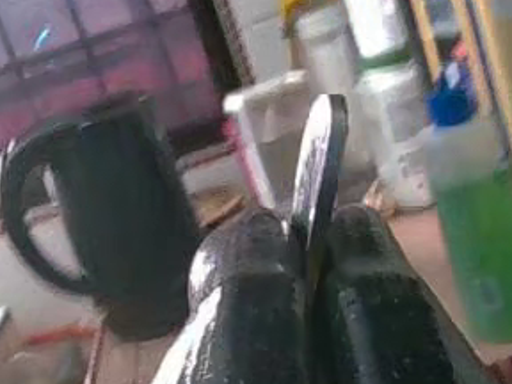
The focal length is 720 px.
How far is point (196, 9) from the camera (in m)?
1.175
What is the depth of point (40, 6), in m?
1.232
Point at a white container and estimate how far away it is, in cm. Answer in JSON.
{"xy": [392, 102], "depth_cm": 86.6}
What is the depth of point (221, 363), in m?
0.064
